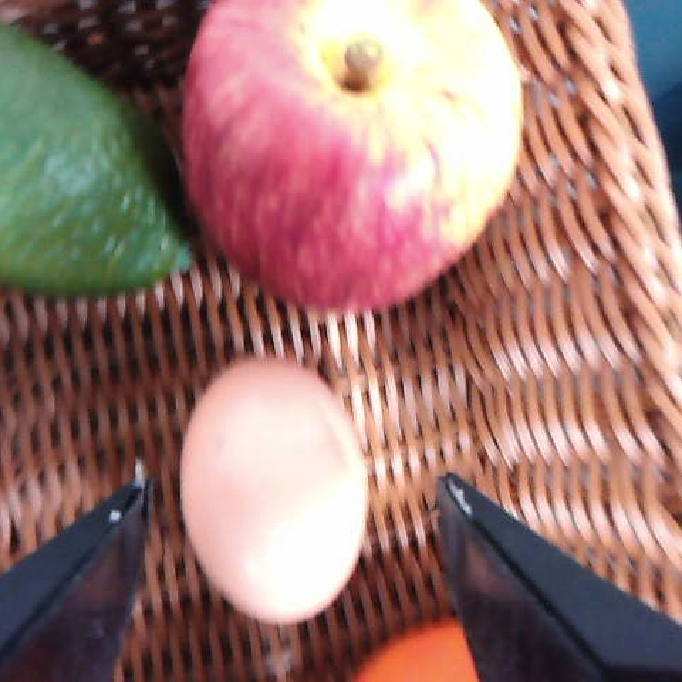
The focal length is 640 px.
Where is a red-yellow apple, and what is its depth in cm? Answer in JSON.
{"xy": [350, 127], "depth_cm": 11.3}
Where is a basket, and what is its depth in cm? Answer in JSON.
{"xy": [546, 375], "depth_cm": 16.3}
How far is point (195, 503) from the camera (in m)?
0.147
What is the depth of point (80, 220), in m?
0.134
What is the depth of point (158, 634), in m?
0.175
